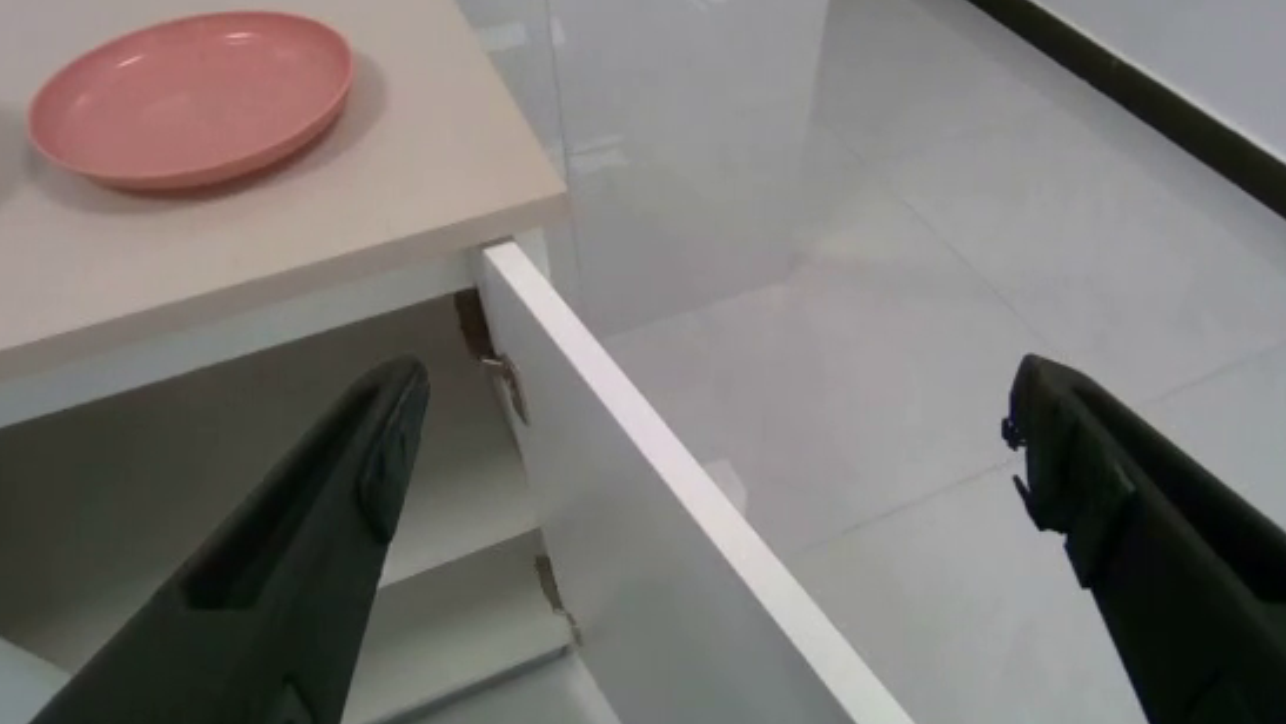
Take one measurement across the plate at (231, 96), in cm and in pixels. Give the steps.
Real size ≈ 16.3 cm
Opposite edges: (32, 136), (353, 72)
Size in pixels = √((353 − 32)² + (136 − 72)²) = 327 px
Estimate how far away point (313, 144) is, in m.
0.401
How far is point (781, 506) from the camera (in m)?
1.110
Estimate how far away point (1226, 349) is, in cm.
126.0
